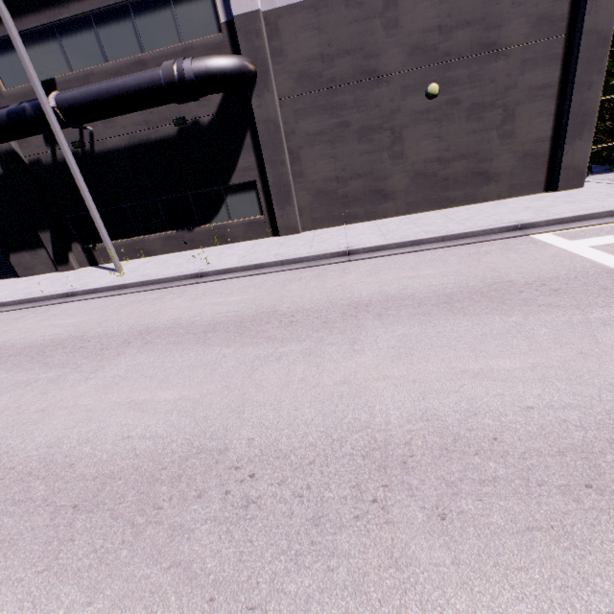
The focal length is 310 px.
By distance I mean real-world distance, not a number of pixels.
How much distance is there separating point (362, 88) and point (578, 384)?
38.0 ft

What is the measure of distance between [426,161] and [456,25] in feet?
13.4

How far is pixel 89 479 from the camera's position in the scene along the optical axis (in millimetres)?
3635

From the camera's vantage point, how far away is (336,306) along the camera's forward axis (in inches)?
264

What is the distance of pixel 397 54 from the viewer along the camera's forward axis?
10.6 metres

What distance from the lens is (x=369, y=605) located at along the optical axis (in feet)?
7.17

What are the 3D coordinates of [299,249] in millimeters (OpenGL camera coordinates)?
(-251, 1990, -10703)

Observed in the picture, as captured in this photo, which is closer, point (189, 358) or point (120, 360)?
point (189, 358)

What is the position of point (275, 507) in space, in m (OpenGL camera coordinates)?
(-0.30, -1.92, -2.94)

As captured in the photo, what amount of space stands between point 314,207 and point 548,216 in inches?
315

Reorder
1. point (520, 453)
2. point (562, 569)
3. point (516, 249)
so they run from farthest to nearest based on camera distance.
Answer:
point (516, 249)
point (520, 453)
point (562, 569)

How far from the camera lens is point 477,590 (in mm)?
2160

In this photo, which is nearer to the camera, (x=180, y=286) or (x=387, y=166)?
(x=180, y=286)

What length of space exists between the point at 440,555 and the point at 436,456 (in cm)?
90

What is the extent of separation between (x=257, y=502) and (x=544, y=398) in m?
3.38

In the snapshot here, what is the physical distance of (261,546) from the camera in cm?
266

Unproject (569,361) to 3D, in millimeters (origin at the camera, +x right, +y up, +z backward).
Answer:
(3422, -707, -4004)

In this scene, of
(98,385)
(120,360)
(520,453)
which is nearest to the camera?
(520,453)

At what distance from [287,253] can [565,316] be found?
765 cm

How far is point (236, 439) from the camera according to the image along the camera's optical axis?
379 cm

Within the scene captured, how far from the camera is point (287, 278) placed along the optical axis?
8.98 metres

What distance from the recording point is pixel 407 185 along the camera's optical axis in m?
12.3

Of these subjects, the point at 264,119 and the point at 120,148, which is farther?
the point at 120,148
